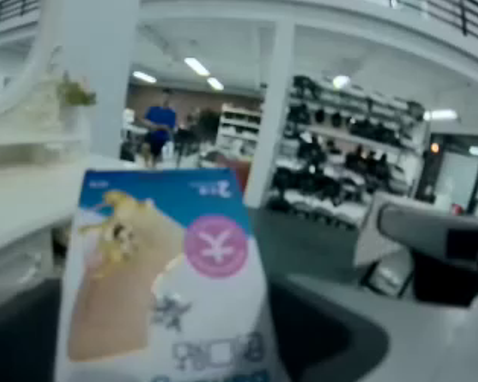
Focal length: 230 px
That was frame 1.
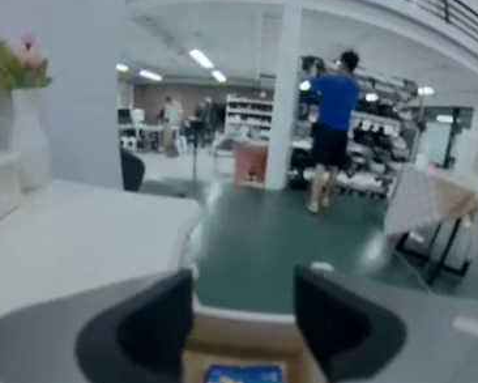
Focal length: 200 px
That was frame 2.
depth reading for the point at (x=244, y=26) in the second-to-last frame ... 9.5 ft
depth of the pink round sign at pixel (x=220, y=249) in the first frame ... 0.3 ft
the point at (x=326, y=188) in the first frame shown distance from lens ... 9.9 ft
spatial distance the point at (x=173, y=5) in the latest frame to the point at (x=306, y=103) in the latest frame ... 7.2 ft
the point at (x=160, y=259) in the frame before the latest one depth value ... 0.3 ft
